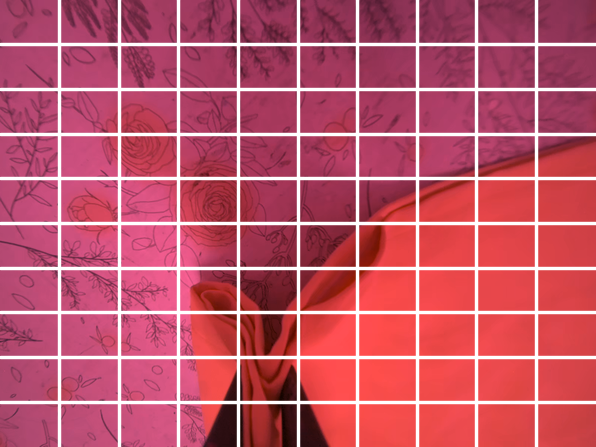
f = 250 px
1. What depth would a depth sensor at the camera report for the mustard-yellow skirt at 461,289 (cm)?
15.3
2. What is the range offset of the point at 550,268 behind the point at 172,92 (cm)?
6.2
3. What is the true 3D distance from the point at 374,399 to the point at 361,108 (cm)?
15.7
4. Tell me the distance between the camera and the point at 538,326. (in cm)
17.3
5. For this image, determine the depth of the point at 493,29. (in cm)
12.8
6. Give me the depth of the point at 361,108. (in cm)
12.3
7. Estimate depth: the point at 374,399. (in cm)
15.7
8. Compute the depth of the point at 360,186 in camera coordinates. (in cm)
13.3
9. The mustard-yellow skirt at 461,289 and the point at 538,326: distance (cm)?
6.4
